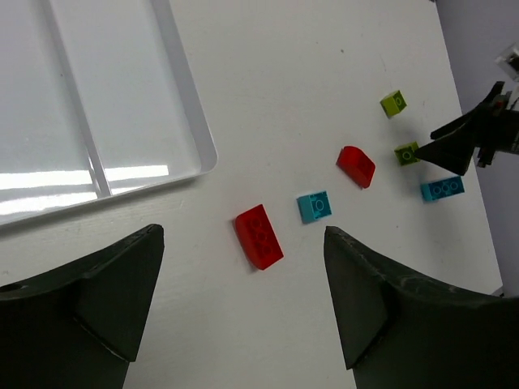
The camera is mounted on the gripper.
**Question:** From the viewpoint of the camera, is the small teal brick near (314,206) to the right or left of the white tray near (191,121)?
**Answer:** Right

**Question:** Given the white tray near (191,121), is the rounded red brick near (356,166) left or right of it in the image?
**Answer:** Right

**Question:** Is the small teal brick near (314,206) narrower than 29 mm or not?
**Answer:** No

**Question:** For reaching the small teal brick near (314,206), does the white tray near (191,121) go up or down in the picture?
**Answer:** Down

